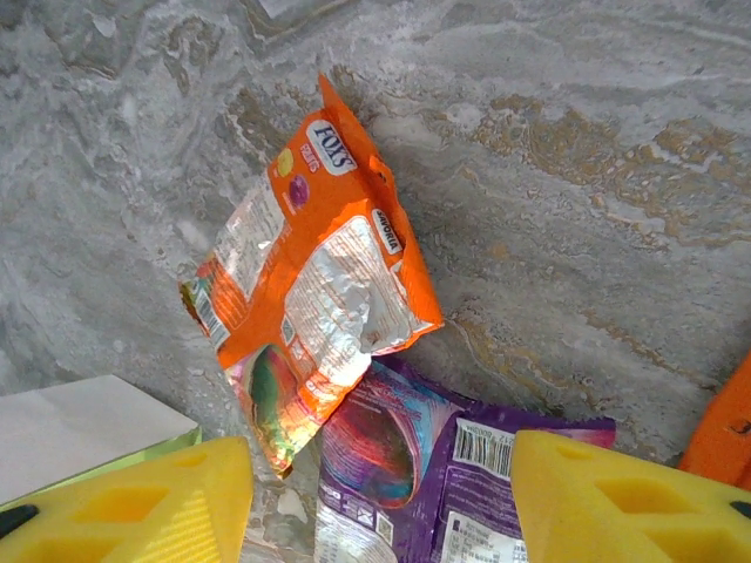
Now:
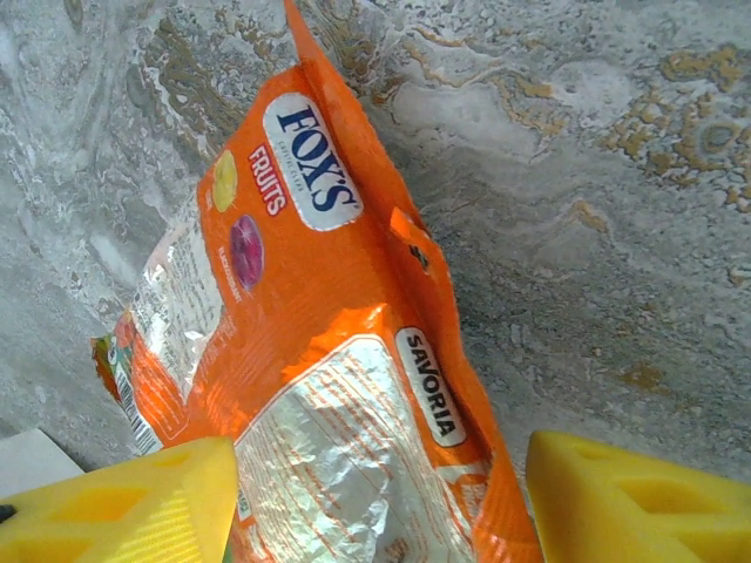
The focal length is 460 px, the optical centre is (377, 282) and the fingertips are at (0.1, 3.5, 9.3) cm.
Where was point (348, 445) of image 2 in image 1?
[349, 274]
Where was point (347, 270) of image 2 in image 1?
[349, 189]
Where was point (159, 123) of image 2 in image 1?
[234, 146]
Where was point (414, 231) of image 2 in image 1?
[379, 164]
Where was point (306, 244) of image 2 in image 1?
[330, 181]
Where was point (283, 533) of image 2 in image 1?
[314, 329]
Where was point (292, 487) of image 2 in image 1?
[321, 297]
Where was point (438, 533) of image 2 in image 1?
[394, 317]
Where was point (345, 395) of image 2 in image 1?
[348, 250]
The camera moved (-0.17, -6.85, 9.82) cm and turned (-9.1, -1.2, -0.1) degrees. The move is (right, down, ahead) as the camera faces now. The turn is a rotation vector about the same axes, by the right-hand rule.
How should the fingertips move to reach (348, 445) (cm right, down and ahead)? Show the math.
Match in image 1: (349, 274)
Lens distortion: small
Corrected for the turn = (349, 274) rotated by (9.1, 1.2, 0.1) degrees = (358, 200)
Parallax in y = 200 − 445 = -245 px
Pixels from centre = 200 − 282 = -82 px
Depth = (focal length × move down − pixels from centre × move ahead) ÷ parallax = (460 × (-6.85) − (-82) × 9.82) ÷ (-245) = (-3151 − (-805.24)) ÷ (-245) = -2345.76 ÷ (-245) = 9.6 cm
Right of the camera = (x − centre x) × depth ÷ focal length = (348 − 377) × 9.6 ÷ 460 = -0.6 cm
Down from the camera = (y − centre y) × depth ÷ focal length = (445 − 282) × 9.6 ÷ 460 = 3.4 cm
From the fingertips = (right, down, depth) − fingertips = (-0.6, 3.4, 9.6) − (0.1, 3.5, 9.3) = (-0.7, -0.1, 0.3) cm
Between the fingers? yes
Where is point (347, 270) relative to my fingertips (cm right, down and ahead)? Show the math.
Match in image 1: (349, 189)
Lens distortion: small
Corrected for the turn = (349, 189) rotated by (9.1, 1.2, 0.1) degrees = (358, 110)
Parallax in y = 110 − 270 = -160 px
Pixels from centre = 110 − 282 = -172 px
Depth = (focal length × move down − pixels from centre × move ahead) ÷ parallax = (460 × (-6.85) − (-172) × 9.82) ÷ (-160) = (-3151 − (-1689.04)) ÷ (-160) = -1461.96 ÷ (-160) = 9.1 cm
Right of the camera = (x − centre x) × depth ÷ focal length = (347 − 377) × 9.1 ÷ 460 = -0.6 cm
Down from the camera = (y − centre y) × depth ÷ focal length = (270 − 282) × 9.1 ÷ 460 = -0.2 cm
From the fingertips = (right, down, depth) − fingertips = (-0.6, -0.2, 9.1) − (0.1, 3.5, 9.3) = (-0.7, -3.7, -0.2) cm
Between the fingers? no
